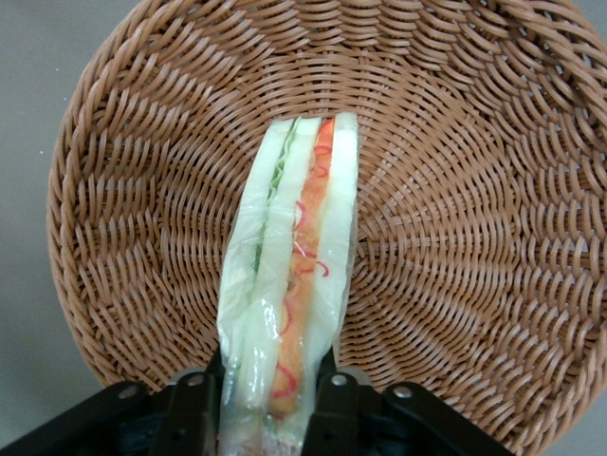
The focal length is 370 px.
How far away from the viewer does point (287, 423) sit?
4.9 inches
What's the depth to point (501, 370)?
8.2 inches
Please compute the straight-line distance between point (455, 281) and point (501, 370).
2.1 inches
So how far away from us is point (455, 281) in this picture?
8.5 inches
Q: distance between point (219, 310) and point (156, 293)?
4.4 inches
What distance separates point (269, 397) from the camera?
4.9 inches
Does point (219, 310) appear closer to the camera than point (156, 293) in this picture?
yes
